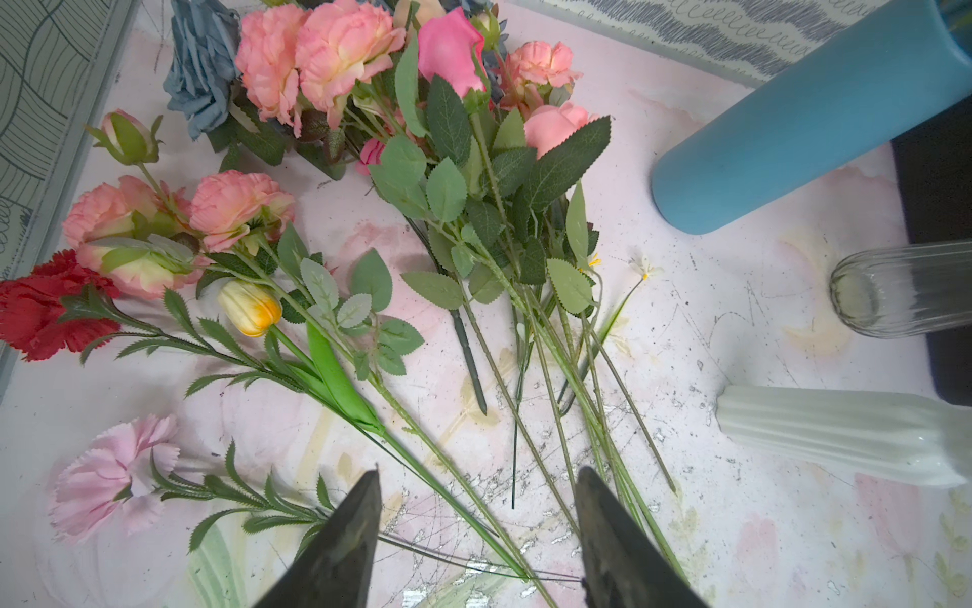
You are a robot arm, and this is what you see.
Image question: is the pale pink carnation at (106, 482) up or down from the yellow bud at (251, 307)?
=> Down.
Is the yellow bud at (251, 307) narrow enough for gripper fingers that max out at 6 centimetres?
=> Yep.
